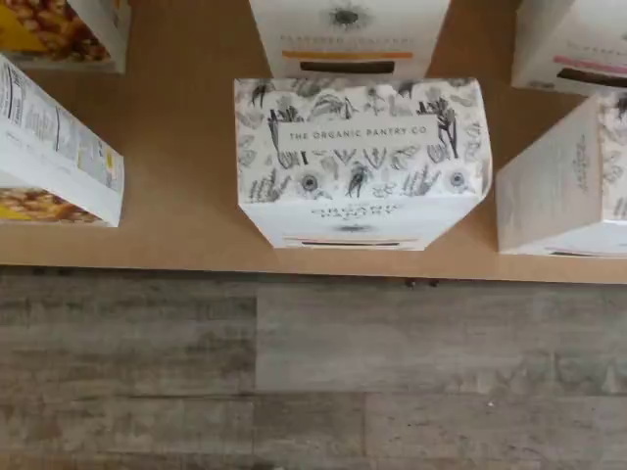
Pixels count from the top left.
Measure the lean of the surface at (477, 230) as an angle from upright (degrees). 90°
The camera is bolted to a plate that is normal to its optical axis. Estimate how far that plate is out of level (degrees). 8°
